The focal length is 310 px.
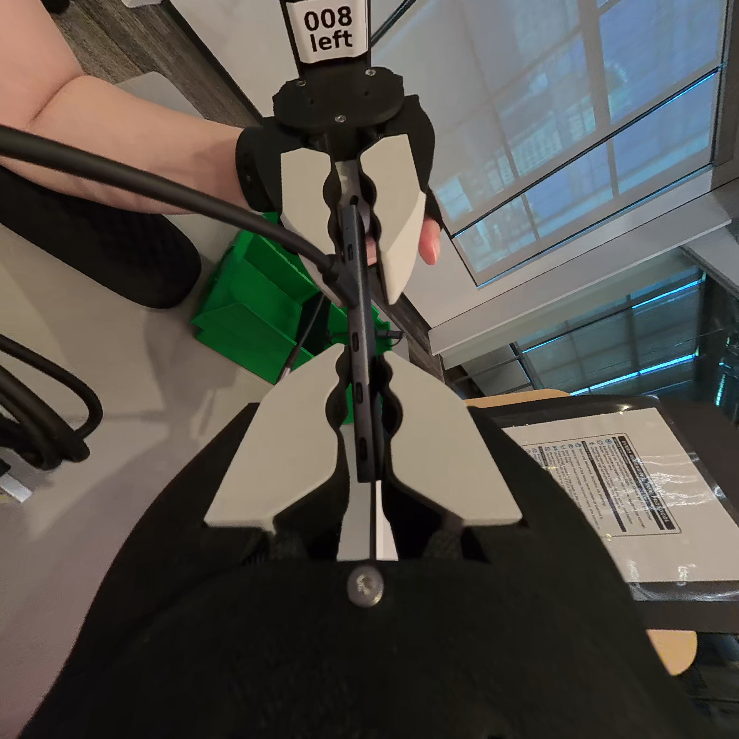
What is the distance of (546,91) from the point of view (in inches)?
88.68

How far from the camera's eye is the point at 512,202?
2.843 metres

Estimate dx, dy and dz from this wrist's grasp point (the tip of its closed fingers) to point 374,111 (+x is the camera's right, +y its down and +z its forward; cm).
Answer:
(0.4, -12.9, 1.8)

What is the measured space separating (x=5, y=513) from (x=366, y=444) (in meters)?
0.264

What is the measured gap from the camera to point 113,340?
296 mm

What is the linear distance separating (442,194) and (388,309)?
1.112 m

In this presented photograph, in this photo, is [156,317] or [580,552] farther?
[156,317]

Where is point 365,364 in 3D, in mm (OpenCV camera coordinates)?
(-1, -2, 122)

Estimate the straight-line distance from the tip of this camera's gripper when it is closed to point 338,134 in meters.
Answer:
0.122

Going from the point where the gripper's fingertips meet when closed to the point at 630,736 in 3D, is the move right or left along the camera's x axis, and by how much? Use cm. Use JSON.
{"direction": "right", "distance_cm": 3.2}

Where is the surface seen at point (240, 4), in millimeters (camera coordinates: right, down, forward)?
(-778, -2197, 1868)

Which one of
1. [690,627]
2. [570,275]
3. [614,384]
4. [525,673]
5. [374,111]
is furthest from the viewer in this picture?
[614,384]

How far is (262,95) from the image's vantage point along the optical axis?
2190mm

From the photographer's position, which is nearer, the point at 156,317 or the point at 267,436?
the point at 267,436

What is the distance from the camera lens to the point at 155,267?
1.116 feet

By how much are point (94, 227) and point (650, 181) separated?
12.910 feet

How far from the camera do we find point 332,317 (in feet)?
1.928

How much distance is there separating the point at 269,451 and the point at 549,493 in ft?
0.220

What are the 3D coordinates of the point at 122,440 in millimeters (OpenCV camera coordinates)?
(-216, 62, 271)

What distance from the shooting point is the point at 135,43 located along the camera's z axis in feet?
5.073

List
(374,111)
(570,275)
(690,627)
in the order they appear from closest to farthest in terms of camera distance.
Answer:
(374,111), (690,627), (570,275)

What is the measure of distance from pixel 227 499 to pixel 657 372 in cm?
645.3

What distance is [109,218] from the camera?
31.9 centimetres

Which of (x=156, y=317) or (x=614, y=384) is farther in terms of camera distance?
(x=614, y=384)

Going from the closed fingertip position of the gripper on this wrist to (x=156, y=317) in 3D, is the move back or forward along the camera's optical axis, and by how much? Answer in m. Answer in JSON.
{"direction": "forward", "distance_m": 0.194}

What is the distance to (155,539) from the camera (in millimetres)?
60

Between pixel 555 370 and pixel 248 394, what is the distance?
524.5 centimetres
